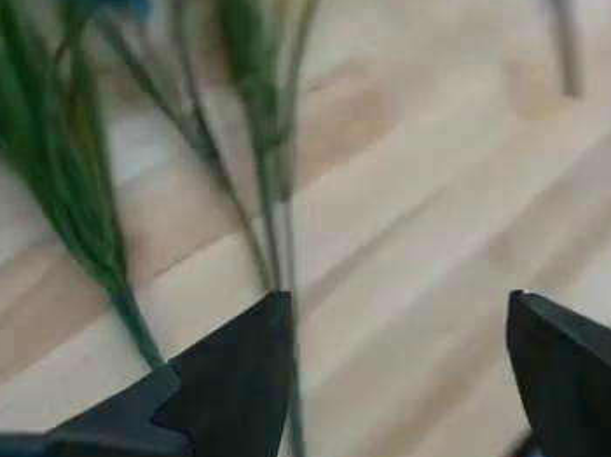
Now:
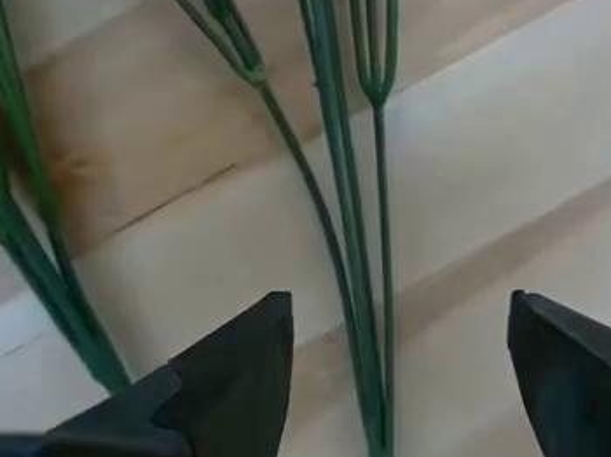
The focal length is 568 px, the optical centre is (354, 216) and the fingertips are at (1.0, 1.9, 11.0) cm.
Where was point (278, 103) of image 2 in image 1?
[237, 203]
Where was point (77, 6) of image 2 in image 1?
[137, 157]
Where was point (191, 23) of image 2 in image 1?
[199, 164]
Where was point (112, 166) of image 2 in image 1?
[149, 241]
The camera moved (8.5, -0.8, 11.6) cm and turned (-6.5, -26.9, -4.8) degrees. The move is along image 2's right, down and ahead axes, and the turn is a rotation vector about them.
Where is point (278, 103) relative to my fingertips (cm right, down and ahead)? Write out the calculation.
In image 1: (237, 203)
Lens distortion: small
With the camera's turn undone = (237, 203) rotated by (6.5, 26.9, 4.8) degrees = (514, 138)
Parallax in x = 514 - 278 = 236 px
Pixels from centre = 514 - 354 = 160 px
Depth = (focal length × move right - pixels from centre × move ahead) / parallax = (568 × 8.5 - 160 × 11.6) / 236 = (4828 - 1856) / 236 = 2972 / 236 = 12.6 cm
Right of the camera = (x - centre x) × depth / focal length = (278 - 354) × 12.6 / 568 = -1.7 cm
Down from the camera = (y - centre y) × depth / focal length = (103 - 216) × 12.6 / 568 = -2.5 cm
From the fingertips = (right, down, depth) - fingertips = (-1.7, -2.5, 12.6) - (1.0, 1.9, 11.0) = (-2.7, -4.4, 1.6) cm
Would closing now pinch that exact spot? no
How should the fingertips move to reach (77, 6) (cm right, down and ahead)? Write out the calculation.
In image 1: (137, 157)
Lens distortion: small
With the camera's turn undone = (137, 157) rotated by (6.5, 26.9, 4.8) degrees = (420, 89)
Parallax in x = 420 - 77 = 343 px
Pixels from centre = 420 - 354 = 66 px
Depth = (focal length × move right - pixels from centre × move ahead) / parallax = (568 × 8.5 - 66 × 11.6) / 343 = (4828 - 765.6) / 343 = 4062.4 / 343 = 11.8 cm
Right of the camera = (x - centre x) × depth / focal length = (77 - 354) × 11.8 / 568 = -5.8 cm
Down from the camera = (y - centre y) × depth / focal length = (6 - 216) × 11.8 / 568 = -4.4 cm
From the fingertips = (right, down, depth) - fingertips = (-5.8, -4.4, 11.8) - (1.0, 1.9, 11.0) = (-6.8, -6.3, 0.8) cm
Would closing now pinch that exact spot? no
